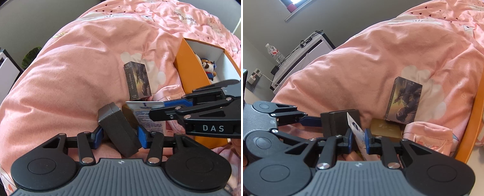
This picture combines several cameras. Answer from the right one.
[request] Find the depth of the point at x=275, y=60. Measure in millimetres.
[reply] 717 millimetres
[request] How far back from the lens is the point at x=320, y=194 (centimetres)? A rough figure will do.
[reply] 3 centimetres
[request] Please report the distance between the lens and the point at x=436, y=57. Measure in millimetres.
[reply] 243 millimetres
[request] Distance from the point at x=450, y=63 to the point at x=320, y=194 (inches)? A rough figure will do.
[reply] 12 inches
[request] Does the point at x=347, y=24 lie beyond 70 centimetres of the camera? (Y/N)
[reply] Y
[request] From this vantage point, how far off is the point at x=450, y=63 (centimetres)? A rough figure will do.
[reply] 21 centimetres
